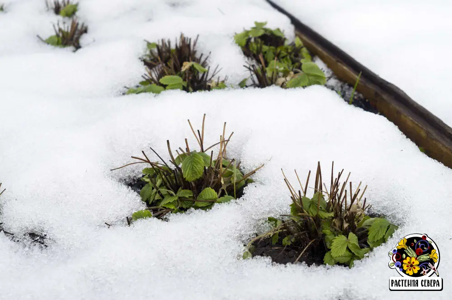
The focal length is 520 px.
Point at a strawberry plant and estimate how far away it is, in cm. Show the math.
Position in the image: (190, 178)
Opposite edges: (140, 193), (262, 166)
Size in pixels = sqrt((262 - 140)^2 + (193 - 166)^2) = 125 px
True size ≈ 20.3 cm
Depth = focal length * true size / size in pixels = 520 * 20.3 / 125 = 84.4 cm
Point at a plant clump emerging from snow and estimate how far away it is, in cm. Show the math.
Position in the image: (326, 224)
Opposite edges: (247, 244), (397, 226)
Size in pixels = sqrt((397 - 247)^2 + (244 - 226)^2) = 151 px
True size ≈ 22.1 cm
Depth = focal length * true size / size in pixels = 520 * 22.1 / 151 = 76.1 cm
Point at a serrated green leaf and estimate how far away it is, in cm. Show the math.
Position in the image: (193, 167)
Opposite edges: (189, 181), (196, 153)
Size in pixels = sqrt((196 - 189)^2 + (181 - 153)^2) = 29 px
True size ≈ 4.5 cm
Depth = focal length * true size / size in pixels = 520 * 4.5 / 29 = 80.7 cm
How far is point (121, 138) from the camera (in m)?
0.939
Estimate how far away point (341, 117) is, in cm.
99.3
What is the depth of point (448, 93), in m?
0.984
